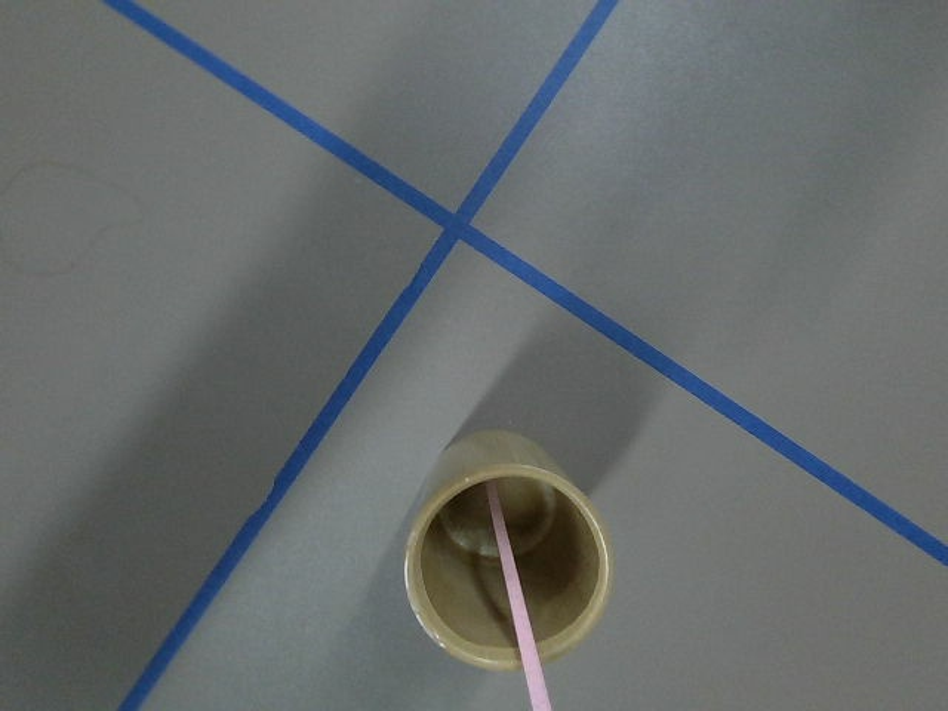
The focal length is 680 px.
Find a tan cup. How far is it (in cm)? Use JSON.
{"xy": [554, 525], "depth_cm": 38.4}
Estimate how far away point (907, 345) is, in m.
0.398
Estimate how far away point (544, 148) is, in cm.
39.6
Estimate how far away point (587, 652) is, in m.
0.399
